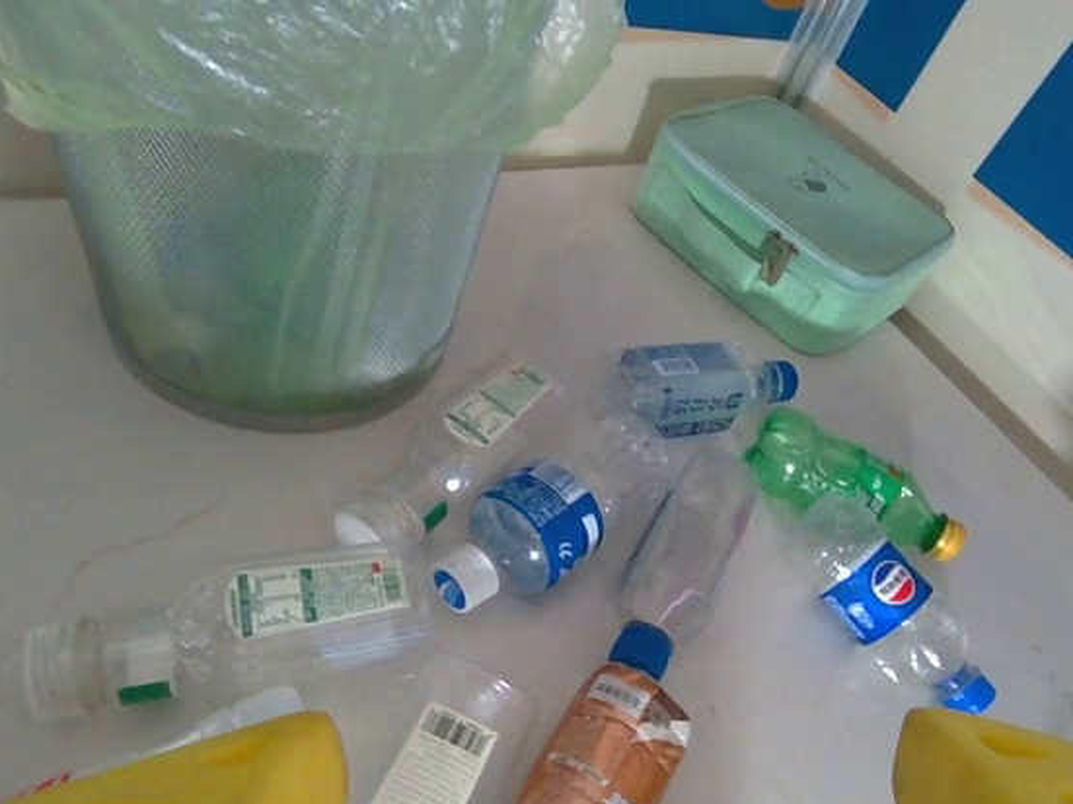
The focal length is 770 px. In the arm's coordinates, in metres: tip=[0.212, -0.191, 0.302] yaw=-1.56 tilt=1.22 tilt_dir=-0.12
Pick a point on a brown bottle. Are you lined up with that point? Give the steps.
Brown bottle: at (587, 799)
Where the gripper would land, going straight down: below the picture
Error right in the picture ≈ 0.066 m
Error up in the picture ≈ 0.078 m
Picture right, in the arm's axes = (cos(yaw), sin(yaw)) = (cos(-1.56), sin(-1.56)) = (0.011, -1.000)
Picture up, in the arm's axes = (-sin(yaw), cos(yaw)) = (1.000, 0.011)
Move = error right · picture right + error up · picture up = 0.066 · (0.011, -1.000) + 0.078 · (1.000, 0.011) = (0.079, -0.065) m
Goal = tip + move = (0.212, -0.191) + (0.079, -0.065) = (0.291, -0.256) m
Length of the move = √(0.079² + (-0.065)²) = 0.102 m
Lined up (within 0.02 m)? 0.102 ≥ 0.02, so no
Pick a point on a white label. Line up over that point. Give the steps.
White label: at (421, 799)
Where the gripper would land, going straight down: below the picture
Error right in the picture ≈ -0.002 m
Error up in the picture ≈ 0.070 m
Picture right, in the arm's axes = (cos(yaw), sin(yaw)) = (cos(-1.56), sin(-1.56)) = (0.011, -1.000)
Picture up, in the arm's axes = (-sin(yaw), cos(yaw)) = (1.000, 0.011)
Move = error right · picture right + error up · picture up = -0.002 · (0.011, -1.000) + 0.070 · (1.000, 0.011) = (0.070, 0.003) m
Goal = tip + move = (0.212, -0.191) + (0.070, 0.003) = (0.282, -0.188) m
Length of the move = √(0.070² + 0.003²) = 0.070 m
Lined up before moving (within 0.02 m)? 0.070 ≥ 0.02, so no
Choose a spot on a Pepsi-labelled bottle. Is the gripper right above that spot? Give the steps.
Pepsi-labelled bottle: at (890, 604)
Where the gripper would land, going straight down: below the picture
Error right in the picture ≈ 0.254 m
Error up in the picture ≈ 0.211 m
Picture right, in the arm's axes = (cos(yaw), sin(yaw)) = (cos(-1.56), sin(-1.56)) = (0.011, -1.000)
Picture up, in the arm's axes = (-sin(yaw), cos(yaw)) = (1.000, 0.011)
Move = error right · picture right + error up · picture up = 0.254 · (0.011, -1.000) + 0.211 · (1.000, 0.011) = (0.214, -0.252) m
Goal = tip + move = (0.212, -0.191) + (0.214, -0.252) = (0.426, -0.443) m
Length of the move = √(0.214² + (-0.252)²) = 0.331 m
Lined up (within 0.02 m)? 0.331 ≥ 0.02, so no
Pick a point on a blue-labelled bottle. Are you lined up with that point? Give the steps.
Blue-labelled bottle: at (538, 528)
Where the gripper would land, going straight down: below the picture
Error right in the picture ≈ 0.035 m
Error up in the picture ≈ 0.208 m
Picture right, in the arm's axes = (cos(yaw), sin(yaw)) = (cos(-1.56), sin(-1.56)) = (0.011, -1.000)
Picture up, in the arm's axes = (-sin(yaw), cos(yaw)) = (1.000, 0.011)
Move = error right · picture right + error up · picture up = 0.035 · (0.011, -1.000) + 0.208 · (1.000, 0.011) = (0.208, -0.033) m
Goal = tip + move = (0.212, -0.191) + (0.208, -0.033) = (0.420, -0.224) m
Length of the move = √(0.208² + (-0.033)²) = 0.211 m
Lined up (within 0.02 m)? 0.211 ≥ 0.02, so no
